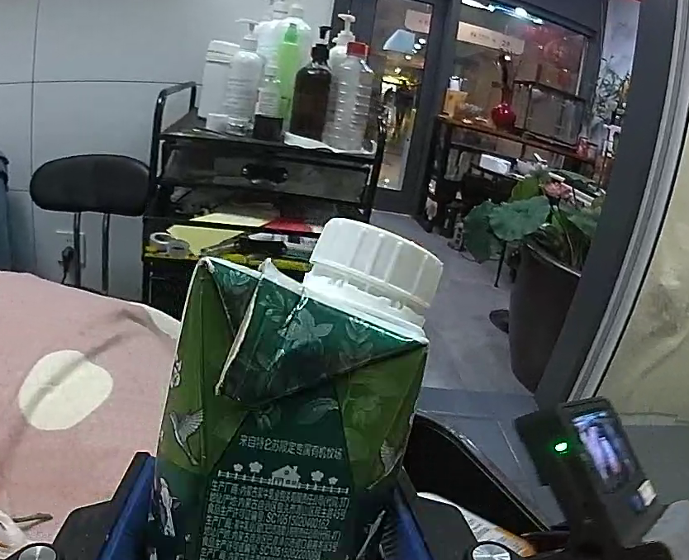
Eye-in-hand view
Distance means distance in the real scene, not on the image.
distance from the spot at (157,121) to the spot at (91,331) is roughly 44 cm
distance from the spot at (667,554) to the spot at (476,177) is roughly 404 cm
distance from the spot at (457,148) to the spot at (123,242) is roughly 351 cm
